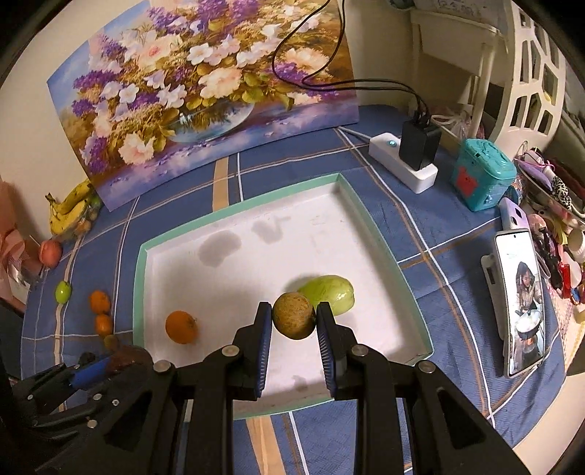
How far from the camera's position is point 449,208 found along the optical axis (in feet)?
0.827

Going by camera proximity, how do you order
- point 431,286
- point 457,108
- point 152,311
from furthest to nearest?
point 457,108 > point 152,311 > point 431,286

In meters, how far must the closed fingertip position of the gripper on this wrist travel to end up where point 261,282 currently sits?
0.117

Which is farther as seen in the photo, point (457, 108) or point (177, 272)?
point (457, 108)

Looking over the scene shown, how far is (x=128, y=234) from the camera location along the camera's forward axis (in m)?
0.331

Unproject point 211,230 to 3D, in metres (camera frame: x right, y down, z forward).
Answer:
(-0.107, -0.028, 0.286)

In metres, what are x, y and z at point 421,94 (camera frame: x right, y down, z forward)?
(0.328, -0.394, 0.389)

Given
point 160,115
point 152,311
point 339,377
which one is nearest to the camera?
point 339,377

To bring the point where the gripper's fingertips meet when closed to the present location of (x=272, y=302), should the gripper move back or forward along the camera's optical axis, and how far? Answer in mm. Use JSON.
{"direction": "forward", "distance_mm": 99}

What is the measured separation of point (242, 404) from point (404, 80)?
0.681m

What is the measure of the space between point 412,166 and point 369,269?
0.548 ft

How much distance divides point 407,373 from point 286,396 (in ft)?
0.497

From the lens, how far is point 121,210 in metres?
0.385

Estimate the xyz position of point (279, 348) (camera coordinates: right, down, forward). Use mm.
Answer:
(-11, 95, 204)

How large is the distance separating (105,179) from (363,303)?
20.98 inches

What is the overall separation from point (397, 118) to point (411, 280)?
15.22 inches

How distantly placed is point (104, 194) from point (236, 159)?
32.2 cm

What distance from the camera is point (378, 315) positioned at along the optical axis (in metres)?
0.203

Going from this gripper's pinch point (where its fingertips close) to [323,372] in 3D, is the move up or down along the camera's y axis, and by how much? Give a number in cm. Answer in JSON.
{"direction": "down", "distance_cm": 7.7}

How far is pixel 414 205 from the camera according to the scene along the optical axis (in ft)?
0.862

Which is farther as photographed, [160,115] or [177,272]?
[160,115]

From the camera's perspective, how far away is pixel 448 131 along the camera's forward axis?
13.38 inches

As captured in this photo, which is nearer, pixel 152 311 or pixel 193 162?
pixel 152 311

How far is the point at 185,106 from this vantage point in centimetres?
30.4

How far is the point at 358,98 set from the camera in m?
0.427

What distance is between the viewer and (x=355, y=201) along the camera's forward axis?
248 mm

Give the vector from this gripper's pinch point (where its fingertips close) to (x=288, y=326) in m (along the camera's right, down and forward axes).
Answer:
(-0.003, 0.003, -0.017)
